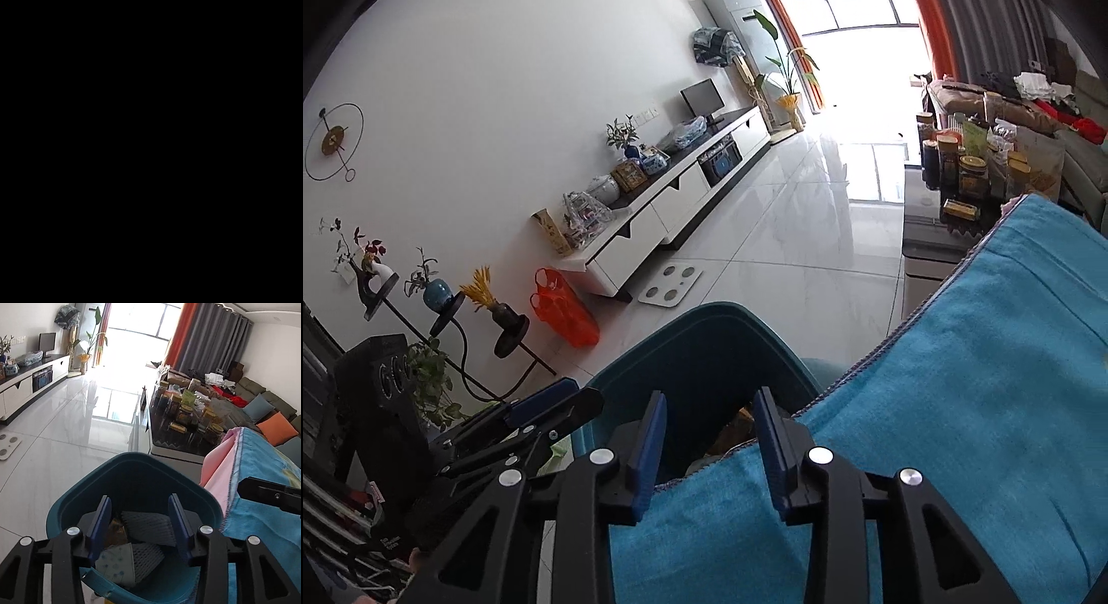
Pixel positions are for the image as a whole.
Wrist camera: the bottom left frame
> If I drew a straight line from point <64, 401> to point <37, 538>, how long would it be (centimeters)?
159.3 centimeters
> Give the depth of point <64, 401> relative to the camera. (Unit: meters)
1.704 meters
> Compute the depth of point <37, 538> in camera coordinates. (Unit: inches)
23.6 inches
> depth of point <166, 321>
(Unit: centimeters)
281.1 centimeters
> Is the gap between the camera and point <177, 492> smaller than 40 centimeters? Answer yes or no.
yes
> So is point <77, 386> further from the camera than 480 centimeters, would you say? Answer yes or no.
no
